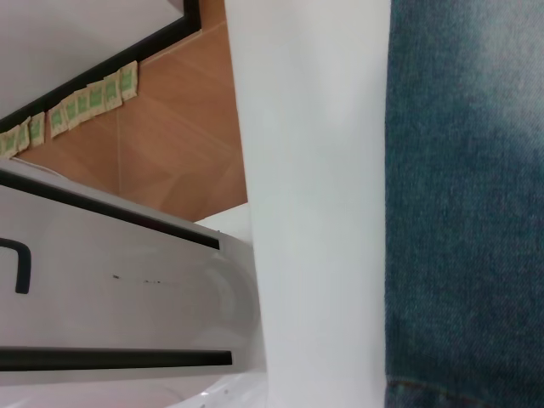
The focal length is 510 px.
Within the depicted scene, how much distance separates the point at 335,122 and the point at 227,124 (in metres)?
0.992

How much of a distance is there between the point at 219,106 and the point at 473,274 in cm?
107.5

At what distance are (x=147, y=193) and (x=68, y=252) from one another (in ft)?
2.872

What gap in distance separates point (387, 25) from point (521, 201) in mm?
110

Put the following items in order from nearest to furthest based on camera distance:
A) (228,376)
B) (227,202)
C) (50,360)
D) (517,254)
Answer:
1. (517,254)
2. (50,360)
3. (228,376)
4. (227,202)

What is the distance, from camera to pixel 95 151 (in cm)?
144.3

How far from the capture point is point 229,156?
3.961 feet

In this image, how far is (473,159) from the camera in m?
0.254

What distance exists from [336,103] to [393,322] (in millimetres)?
115

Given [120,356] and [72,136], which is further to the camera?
[72,136]

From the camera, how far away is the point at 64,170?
1.490 m

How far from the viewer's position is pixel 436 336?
248mm

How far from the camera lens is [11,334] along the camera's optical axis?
38.5cm

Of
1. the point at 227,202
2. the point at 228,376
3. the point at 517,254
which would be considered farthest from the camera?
the point at 227,202

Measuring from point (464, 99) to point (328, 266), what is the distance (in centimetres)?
10.8

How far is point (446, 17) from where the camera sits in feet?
0.857

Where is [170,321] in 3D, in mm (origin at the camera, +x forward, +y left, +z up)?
(541, 112, -122)

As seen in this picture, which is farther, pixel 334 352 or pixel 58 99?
pixel 58 99

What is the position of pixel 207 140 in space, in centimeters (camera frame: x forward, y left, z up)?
(125.2, 16.8, 15.9)

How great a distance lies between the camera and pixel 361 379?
0.241 meters

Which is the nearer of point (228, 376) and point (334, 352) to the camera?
point (334, 352)

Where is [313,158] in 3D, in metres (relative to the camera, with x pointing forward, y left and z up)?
(0.266, -0.019, 0.024)

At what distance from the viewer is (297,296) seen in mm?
254
